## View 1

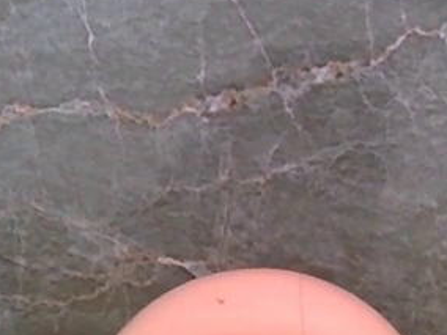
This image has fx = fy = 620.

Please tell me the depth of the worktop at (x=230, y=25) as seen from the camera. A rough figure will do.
4in

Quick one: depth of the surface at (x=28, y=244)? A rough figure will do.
4in

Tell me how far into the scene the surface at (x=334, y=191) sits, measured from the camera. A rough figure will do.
4in

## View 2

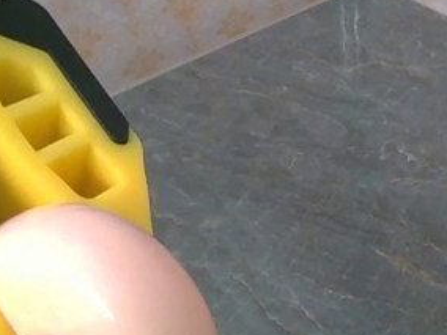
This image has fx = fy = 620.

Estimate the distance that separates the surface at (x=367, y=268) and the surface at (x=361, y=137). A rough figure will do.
6in

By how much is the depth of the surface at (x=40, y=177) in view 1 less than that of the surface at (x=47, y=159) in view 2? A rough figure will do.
1in

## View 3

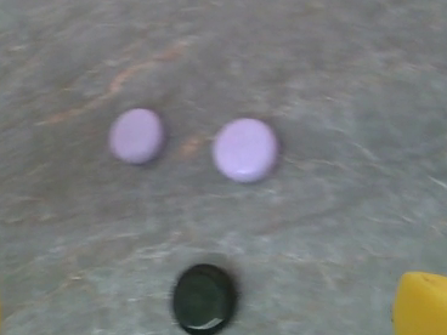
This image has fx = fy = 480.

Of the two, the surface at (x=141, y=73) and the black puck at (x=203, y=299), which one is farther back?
the surface at (x=141, y=73)

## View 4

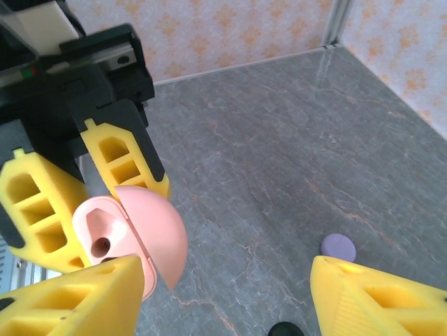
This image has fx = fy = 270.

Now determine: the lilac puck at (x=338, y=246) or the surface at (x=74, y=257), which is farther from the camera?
the lilac puck at (x=338, y=246)

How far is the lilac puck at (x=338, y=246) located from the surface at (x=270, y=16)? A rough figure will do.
24in

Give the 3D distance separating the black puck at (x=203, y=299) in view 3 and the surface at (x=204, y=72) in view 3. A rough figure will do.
8in

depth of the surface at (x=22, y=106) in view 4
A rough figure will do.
5in

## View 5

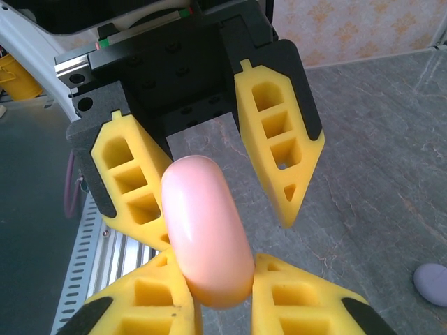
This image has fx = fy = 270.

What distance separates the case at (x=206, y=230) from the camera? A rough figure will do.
3in

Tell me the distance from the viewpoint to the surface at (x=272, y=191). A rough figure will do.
4in

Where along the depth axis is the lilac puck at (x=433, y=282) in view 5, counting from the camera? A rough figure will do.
13in

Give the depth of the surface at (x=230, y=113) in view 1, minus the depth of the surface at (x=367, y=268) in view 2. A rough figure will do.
-15in

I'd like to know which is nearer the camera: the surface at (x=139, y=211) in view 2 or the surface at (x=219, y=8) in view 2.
the surface at (x=139, y=211) in view 2

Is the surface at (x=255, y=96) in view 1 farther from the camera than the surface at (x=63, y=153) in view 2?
nope

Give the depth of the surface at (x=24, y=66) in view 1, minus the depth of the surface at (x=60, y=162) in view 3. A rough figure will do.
-14in

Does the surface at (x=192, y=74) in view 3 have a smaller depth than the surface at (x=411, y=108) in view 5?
yep

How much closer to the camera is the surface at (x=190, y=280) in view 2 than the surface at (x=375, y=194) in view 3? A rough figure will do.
9in

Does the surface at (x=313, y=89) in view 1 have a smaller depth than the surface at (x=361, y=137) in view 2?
yep

